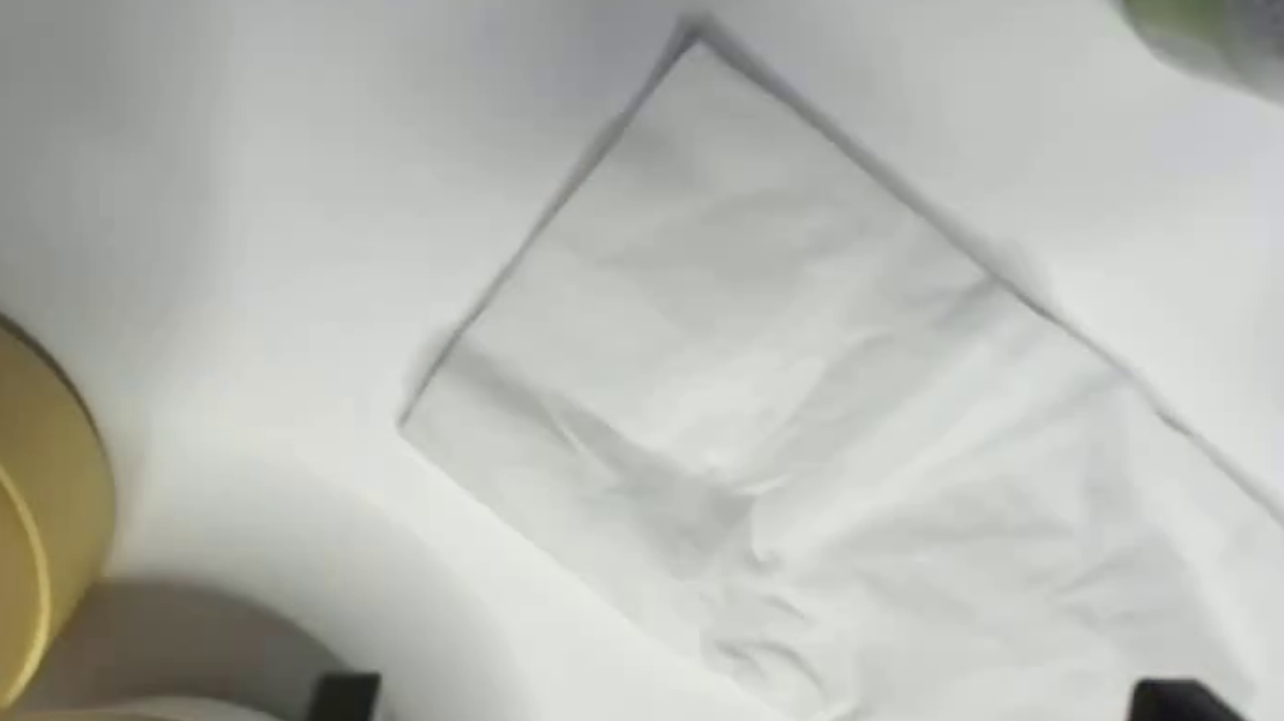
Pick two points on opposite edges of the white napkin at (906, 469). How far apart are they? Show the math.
Physical size: about 11.0 cm
Edges: (738, 683), (1032, 311)
Apparent size = sqrt((1032 - 738)^2 + (683 - 311)^2) = 474 px
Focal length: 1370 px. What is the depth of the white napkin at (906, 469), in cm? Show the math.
Depth = focal length * physical size / apparent size = 1370 * 11.0 / 474 = 31.8 cm
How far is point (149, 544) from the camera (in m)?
0.337
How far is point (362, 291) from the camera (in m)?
0.304
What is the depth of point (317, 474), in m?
0.326
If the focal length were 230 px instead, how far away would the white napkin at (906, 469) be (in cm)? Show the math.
Depth = focal length * physical size / apparent size = 230 * 11.0 / 474 = 5.3 cm
